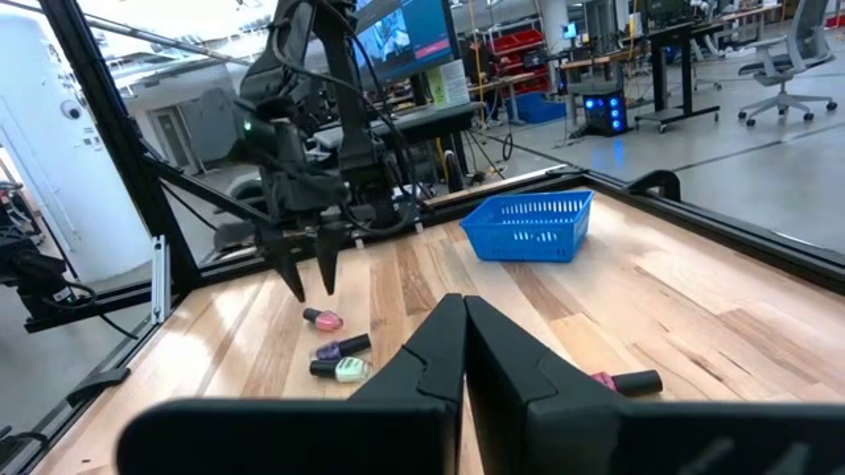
**Which one's nearer to the gripper jaws — the black cap at (353,345) or the blue basket at (523,226)?**
the black cap

**Where does the pink nail polish bottle at (324,318) sit, left or right, with respect to the gripper?**
left

**What is the forward (approach-axis) distance from the jaw tips to the pink nail polish bottle at (324,318)? Round it.**
14 inches

